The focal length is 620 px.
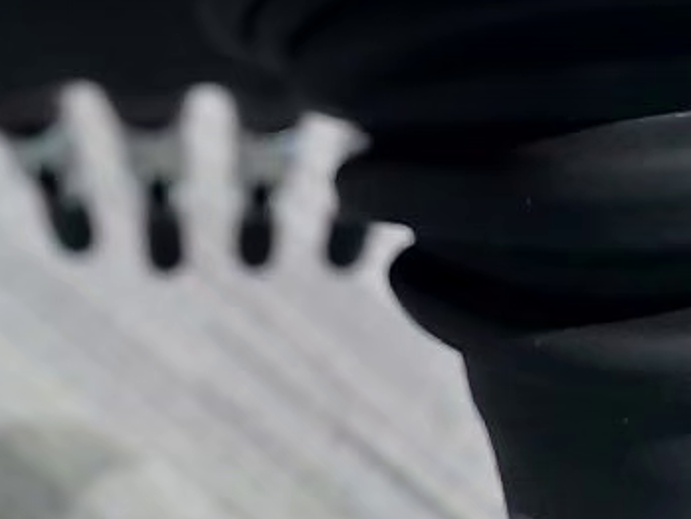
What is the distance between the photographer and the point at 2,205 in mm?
326

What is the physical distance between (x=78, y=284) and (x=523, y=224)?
0.991ft

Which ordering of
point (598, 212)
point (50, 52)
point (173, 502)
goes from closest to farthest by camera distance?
point (598, 212) < point (50, 52) < point (173, 502)

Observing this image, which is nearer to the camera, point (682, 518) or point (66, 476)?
point (682, 518)

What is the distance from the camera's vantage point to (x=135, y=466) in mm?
280

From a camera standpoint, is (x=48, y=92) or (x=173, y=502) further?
(x=173, y=502)

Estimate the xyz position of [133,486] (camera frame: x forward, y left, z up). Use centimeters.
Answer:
(27.3, 10.0, -10.7)

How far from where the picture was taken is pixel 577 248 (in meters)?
0.07

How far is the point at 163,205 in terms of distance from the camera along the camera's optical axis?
161 mm

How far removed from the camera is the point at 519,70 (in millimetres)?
68

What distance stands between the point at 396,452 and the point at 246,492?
0.11m

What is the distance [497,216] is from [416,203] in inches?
0.41

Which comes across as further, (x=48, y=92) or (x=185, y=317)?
(x=185, y=317)

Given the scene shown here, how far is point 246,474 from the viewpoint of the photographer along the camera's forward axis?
31.2 cm

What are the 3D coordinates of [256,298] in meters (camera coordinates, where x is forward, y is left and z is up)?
(0.389, 0.056, -0.024)

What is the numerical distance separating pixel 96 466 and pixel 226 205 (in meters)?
0.21

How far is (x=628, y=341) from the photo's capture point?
0.07m

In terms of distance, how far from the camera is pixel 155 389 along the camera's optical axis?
0.31 meters

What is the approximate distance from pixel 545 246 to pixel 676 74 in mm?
18

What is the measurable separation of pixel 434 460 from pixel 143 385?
19.2cm

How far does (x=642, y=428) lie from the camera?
7.7 cm

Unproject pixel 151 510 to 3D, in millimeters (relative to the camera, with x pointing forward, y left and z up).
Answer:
(271, 91, -118)

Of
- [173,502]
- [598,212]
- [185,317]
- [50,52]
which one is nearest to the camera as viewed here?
[598,212]
